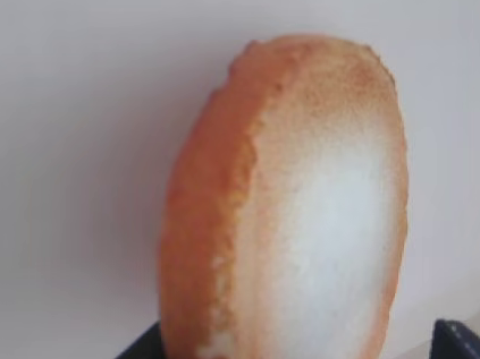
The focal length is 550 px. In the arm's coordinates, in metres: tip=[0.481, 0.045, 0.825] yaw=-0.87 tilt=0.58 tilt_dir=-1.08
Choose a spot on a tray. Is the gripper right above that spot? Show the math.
Tray: pixel (56, 136)
Spot straight below the gripper: (312, 341)
Gap right in the image ≈ -0.035 m
Gap up in the image ≈ 0.042 m
Image right, in the arm's axes = (cos(yaw), sin(yaw)) = (cos(-0.87), sin(-0.87)) = (0.645, -0.764)
Image up, in the arm's axes = (-sin(yaw), cos(yaw)) = (0.764, 0.645)
Move = gap right · image right + gap up · image up = -0.035 · (0.645, -0.764) + 0.042 · (0.764, 0.645) = (0.010, 0.054) m
New position = tip + move = (0.481, 0.045) + (0.010, 0.054) = (0.491, 0.099) m
Length of the move = √(0.010² + 0.054²) = 0.055 m
Lined up (within 0.02 m)? 0.055 ≥ 0.02, so no
